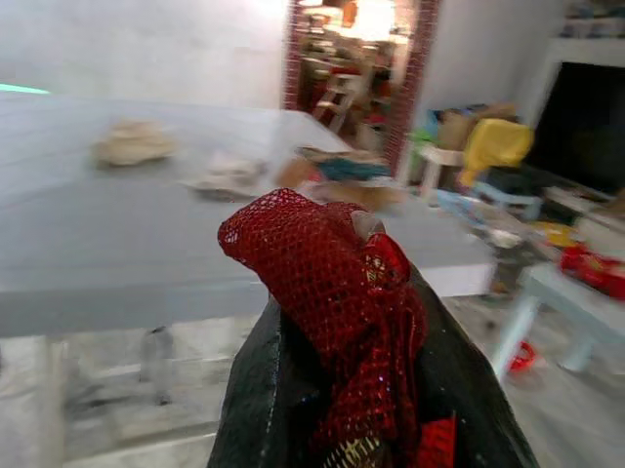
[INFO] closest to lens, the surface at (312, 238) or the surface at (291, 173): the surface at (312, 238)
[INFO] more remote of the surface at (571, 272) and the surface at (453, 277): the surface at (571, 272)
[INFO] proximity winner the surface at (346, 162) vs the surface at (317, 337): the surface at (317, 337)
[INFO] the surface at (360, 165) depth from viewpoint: 57.1 centimetres
